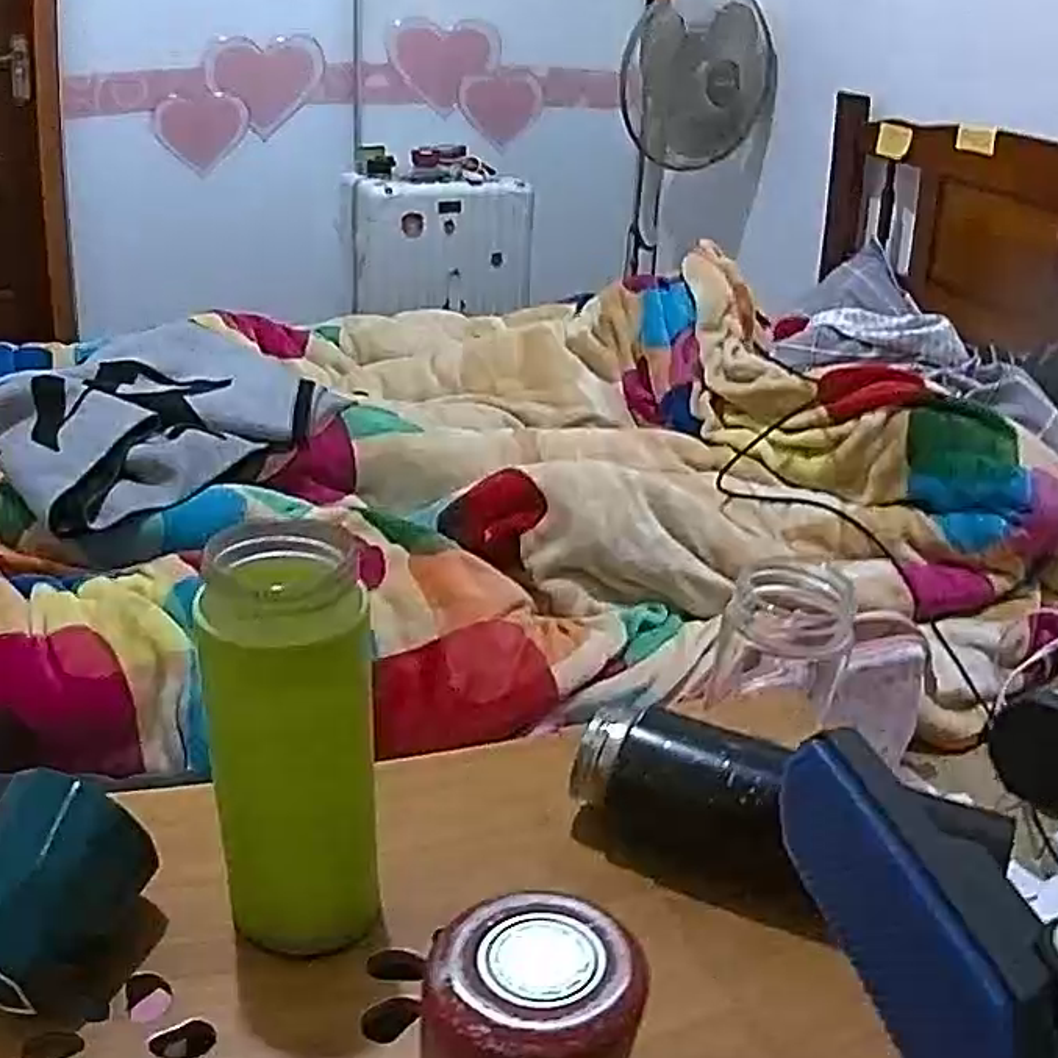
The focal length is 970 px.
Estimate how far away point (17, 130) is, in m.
2.507
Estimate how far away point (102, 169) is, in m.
2.096
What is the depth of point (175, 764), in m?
0.628
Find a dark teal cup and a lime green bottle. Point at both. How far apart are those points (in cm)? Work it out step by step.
Dark teal cup: at (53, 890), depth: about 32.8 cm
Lime green bottle: at (278, 608), depth: about 31.1 cm
Offset across the image: about 14.9 cm
Depth offset = 32.8 - 31.1 = 1.7 cm
Total distance = sqrt(offset across the image^2 + depth offset^2) = sqrt(14.9^2 + 1.7^2) = 15.0 cm
